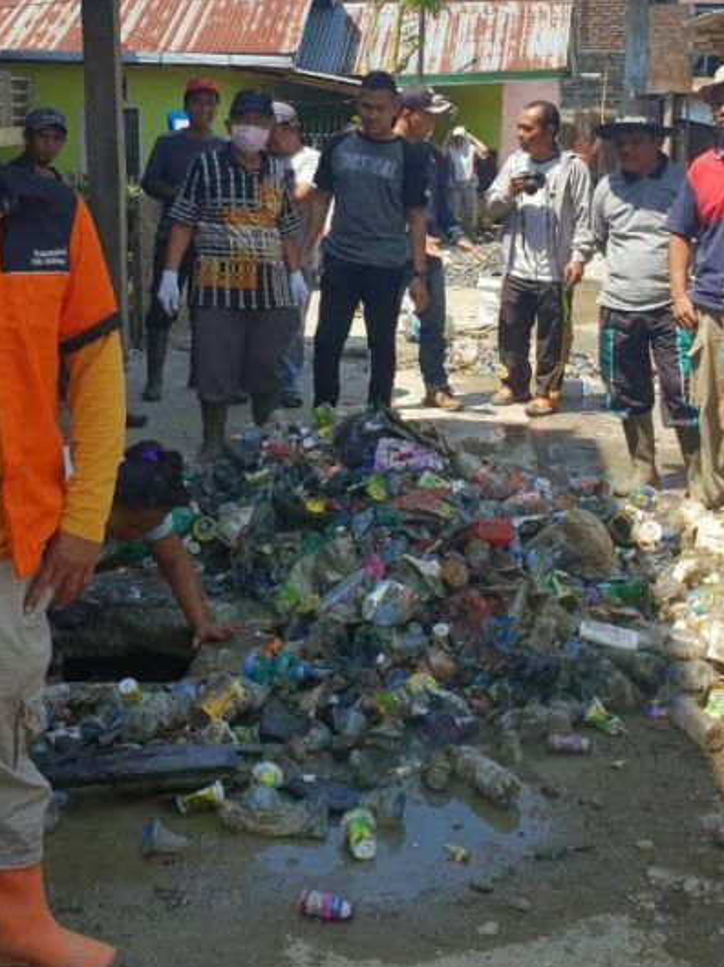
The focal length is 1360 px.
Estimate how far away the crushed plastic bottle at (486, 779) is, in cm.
391.8
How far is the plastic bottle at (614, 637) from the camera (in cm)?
483.6
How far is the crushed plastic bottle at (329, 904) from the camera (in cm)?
324.4
